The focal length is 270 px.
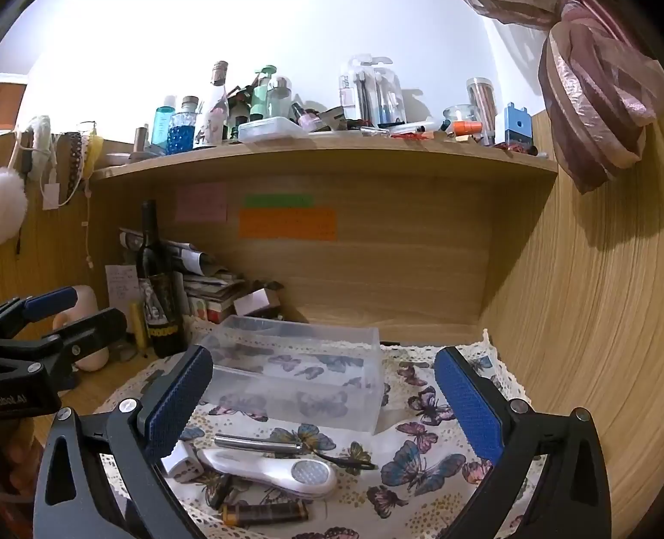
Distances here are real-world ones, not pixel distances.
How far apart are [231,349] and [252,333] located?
0.05 meters

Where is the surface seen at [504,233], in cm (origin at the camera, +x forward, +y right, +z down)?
(40.8, 31.5, -6.7)

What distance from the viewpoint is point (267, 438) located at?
0.868ft

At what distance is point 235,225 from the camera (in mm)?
535

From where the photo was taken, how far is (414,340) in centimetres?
53.4

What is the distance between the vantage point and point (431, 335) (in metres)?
0.53

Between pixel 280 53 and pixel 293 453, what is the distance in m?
0.75

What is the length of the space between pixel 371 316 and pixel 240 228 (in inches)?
13.10

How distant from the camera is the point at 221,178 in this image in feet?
1.68

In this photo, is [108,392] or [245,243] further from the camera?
[245,243]

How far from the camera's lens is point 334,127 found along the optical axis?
0.27m

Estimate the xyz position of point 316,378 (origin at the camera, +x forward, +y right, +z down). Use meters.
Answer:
(0.395, -0.023, 0.172)

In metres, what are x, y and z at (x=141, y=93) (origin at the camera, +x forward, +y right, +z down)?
(0.504, -0.557, -0.530)

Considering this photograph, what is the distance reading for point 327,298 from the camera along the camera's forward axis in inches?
21.38

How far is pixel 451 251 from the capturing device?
0.49 m

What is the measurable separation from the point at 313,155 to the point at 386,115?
0.21m

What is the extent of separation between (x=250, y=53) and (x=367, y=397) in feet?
2.42

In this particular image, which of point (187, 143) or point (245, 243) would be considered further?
point (245, 243)

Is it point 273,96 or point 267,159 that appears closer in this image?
point 267,159

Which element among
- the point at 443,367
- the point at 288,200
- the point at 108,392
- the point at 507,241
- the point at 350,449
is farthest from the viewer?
the point at 288,200

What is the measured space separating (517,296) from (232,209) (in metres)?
0.56

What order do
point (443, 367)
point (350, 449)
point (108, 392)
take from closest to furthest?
point (443, 367) < point (350, 449) < point (108, 392)

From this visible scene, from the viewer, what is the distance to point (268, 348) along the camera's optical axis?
1.538 feet
